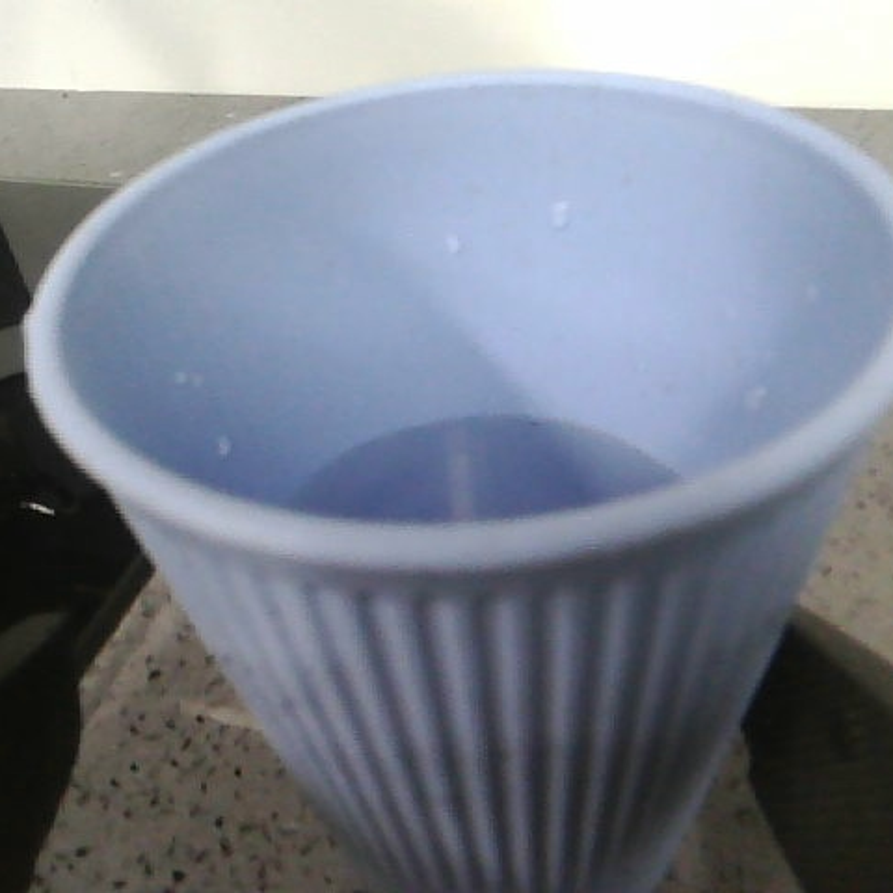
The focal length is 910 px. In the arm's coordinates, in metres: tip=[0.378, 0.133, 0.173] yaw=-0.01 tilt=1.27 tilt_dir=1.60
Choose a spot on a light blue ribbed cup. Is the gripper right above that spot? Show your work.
Light blue ribbed cup: at (663, 268)
Spot straight below the gripper: (466, 871)
Gap right in the image ≈ 0.036 m
Gap up in the image ≈ 0.029 m
Image right, in the arm's axes = (cos(yaw), sin(yaw)) = (cos(-0.01), sin(-0.01)) = (1.000, -0.010)
Image up, in the arm's axes = (-sin(yaw), cos(yaw)) = (0.010, 1.000)
Move = gap right · image right + gap up · image up = 0.036 · (1.000, -0.010) + 0.029 · (0.010, 1.000) = (0.036, 0.029) m
Target = tip + move = (0.378, 0.133) + (0.036, 0.029) = (0.414, 0.162) m
Distance to move = √(0.036² + 0.029²) = 0.046 m
Lined up (within 0.02 m)? 0.046 ≥ 0.02, so no
